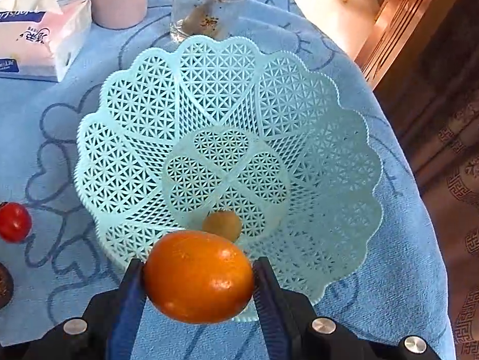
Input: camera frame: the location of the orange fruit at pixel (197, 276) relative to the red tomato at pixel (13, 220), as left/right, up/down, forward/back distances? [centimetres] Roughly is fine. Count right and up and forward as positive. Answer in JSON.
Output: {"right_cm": 13, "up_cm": -1, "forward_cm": -9}
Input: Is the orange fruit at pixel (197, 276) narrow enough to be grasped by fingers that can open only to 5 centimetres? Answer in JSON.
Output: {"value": true}
